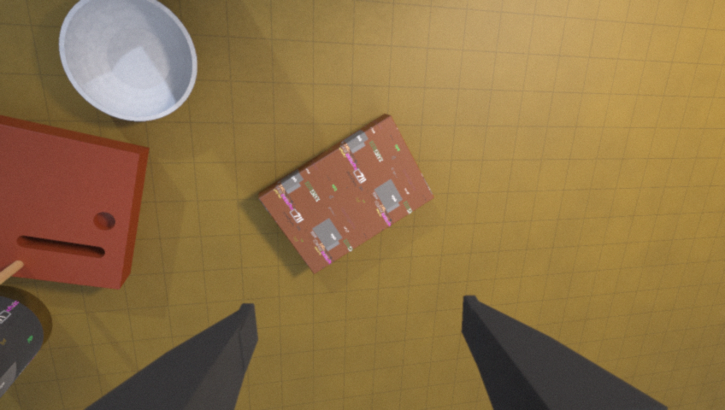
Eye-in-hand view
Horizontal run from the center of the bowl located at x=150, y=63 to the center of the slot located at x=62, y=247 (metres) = 0.143
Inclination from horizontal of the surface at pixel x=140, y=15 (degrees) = 33
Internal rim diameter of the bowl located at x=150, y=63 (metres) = 0.077
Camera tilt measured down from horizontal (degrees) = 68
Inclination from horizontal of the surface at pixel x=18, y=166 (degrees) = 0
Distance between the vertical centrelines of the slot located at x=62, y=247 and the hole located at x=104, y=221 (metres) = 0.035
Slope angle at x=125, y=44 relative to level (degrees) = 0
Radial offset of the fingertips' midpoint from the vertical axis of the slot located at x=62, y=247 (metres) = 0.182
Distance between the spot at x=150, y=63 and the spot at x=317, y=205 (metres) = 0.160
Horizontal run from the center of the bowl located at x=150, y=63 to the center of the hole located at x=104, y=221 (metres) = 0.116
